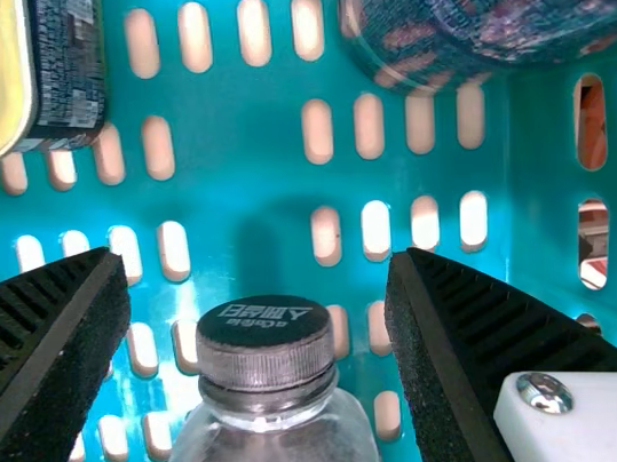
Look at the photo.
Estimate the camera's range to the ribbed dark-brown cap at (266, 353).
(1) 17 cm
(2) 27 cm
(3) 7 cm
(4) 11 cm
=> (4)
Which has the lower depth value, the spot at (400, 46) or the spot at (248, 277)?
(1) the spot at (400, 46)
(2) the spot at (248, 277)
=> (1)
I need to know if the spot at (467, 303) is closer than 4 cm to the camera.
(1) No
(2) Yes
=> (1)
I need the actual distance from the ribbed dark-brown cap at (266, 353) to the spot at (248, 277), not the on-screen one.
(1) 11 cm
(2) 6 cm
=> (2)
The spot at (48, 202) vs the spot at (395, 451): is the first one farther from the camera?
(1) No
(2) Yes
=> (1)
how far away is the spot at (23, 117) from the camera in this shot
(1) 3 cm
(2) 19 cm
(3) 10 cm
(4) 5 cm
=> (3)
distance camera the spot at (552, 355)
(1) 8 cm
(2) 4 cm
=> (1)
